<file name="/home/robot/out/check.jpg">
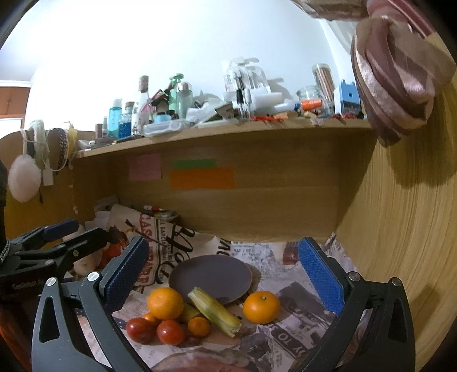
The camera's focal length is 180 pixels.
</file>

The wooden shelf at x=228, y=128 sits twenty-seven centimetres from the camera.
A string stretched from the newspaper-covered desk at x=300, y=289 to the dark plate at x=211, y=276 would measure twenty-one centimetres.
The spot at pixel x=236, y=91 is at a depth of twenty-seven centimetres.
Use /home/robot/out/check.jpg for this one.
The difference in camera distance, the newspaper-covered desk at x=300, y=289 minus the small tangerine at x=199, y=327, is ten centimetres.
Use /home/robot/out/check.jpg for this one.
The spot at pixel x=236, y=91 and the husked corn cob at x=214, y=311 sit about thirty-seven centimetres from each other.
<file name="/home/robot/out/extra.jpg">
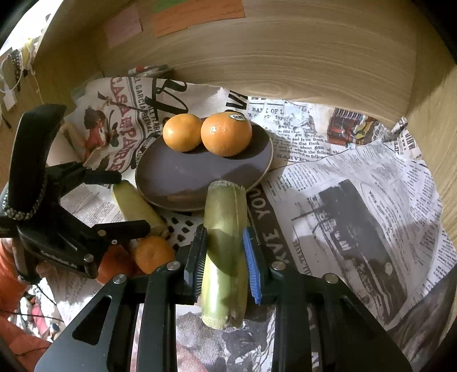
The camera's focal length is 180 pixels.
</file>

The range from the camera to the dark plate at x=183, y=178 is twenty-three centimetres.
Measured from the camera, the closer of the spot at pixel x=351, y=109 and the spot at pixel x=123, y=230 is the spot at pixel x=123, y=230.
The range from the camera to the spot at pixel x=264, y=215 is eighteen centimetres.
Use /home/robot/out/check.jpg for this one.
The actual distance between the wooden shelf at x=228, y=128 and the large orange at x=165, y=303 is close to thirty centimetres.
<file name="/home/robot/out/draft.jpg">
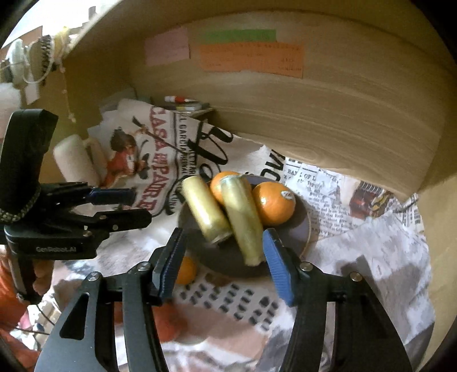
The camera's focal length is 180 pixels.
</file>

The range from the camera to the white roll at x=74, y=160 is twenty-eight centimetres.
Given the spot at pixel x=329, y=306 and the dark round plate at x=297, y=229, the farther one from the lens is the dark round plate at x=297, y=229.
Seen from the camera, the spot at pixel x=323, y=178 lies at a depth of thirty-two centimetres.
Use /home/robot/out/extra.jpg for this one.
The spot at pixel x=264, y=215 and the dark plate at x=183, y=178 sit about twelve centimetres from each other.
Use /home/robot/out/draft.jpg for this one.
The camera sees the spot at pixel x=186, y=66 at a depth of thirty-two centimetres.
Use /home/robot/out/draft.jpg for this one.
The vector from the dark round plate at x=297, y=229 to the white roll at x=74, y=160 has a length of forty-six centimetres.
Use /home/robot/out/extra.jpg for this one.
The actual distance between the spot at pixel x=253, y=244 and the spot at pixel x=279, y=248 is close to seven centimetres.
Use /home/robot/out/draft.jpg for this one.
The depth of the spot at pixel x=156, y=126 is thirty centimetres.
